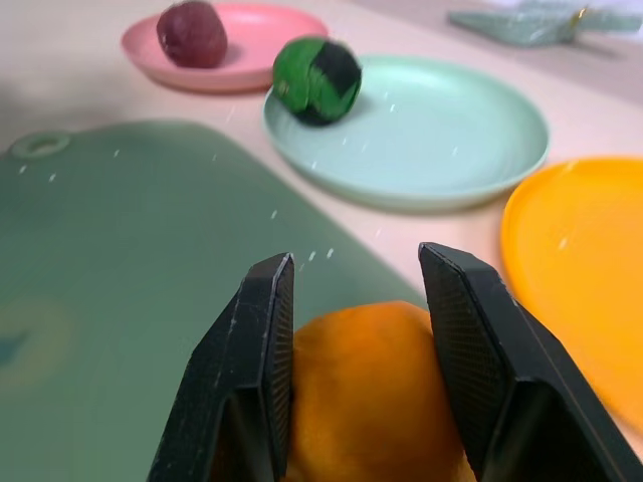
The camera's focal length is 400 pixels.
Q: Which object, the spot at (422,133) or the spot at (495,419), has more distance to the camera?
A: spot at (422,133)
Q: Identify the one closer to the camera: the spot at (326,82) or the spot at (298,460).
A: spot at (298,460)
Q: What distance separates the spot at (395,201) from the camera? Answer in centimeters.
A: 22.5
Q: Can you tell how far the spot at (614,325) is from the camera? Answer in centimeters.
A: 17.4
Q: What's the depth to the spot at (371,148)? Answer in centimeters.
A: 27.4
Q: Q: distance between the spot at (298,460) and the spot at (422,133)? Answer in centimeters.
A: 25.8
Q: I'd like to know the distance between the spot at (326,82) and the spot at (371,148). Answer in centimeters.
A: 5.4
